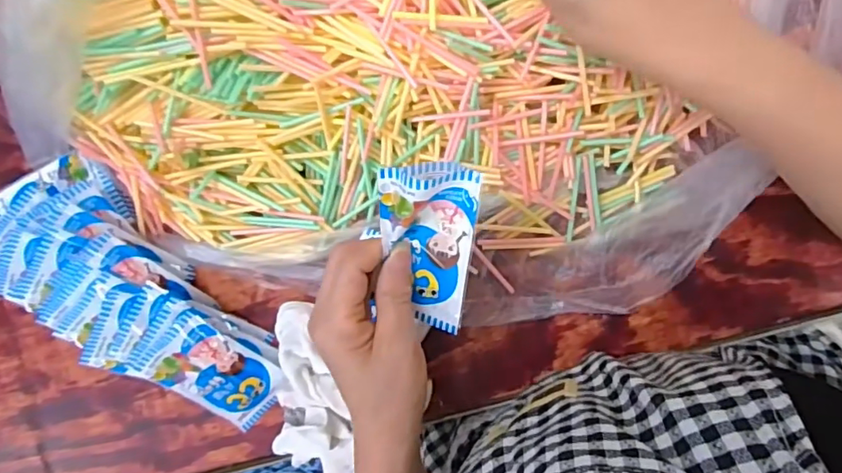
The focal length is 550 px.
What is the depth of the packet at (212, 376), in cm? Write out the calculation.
Opposite edges: (140, 342), (270, 407)
Actual size ≈ 11.5 cm
Apparent size = √((270 - 140)² + (407 - 342)²) = 145 px
Depth = focal length × actual size / apparent size = 550 × 11.5 / 145 = 43.6 cm
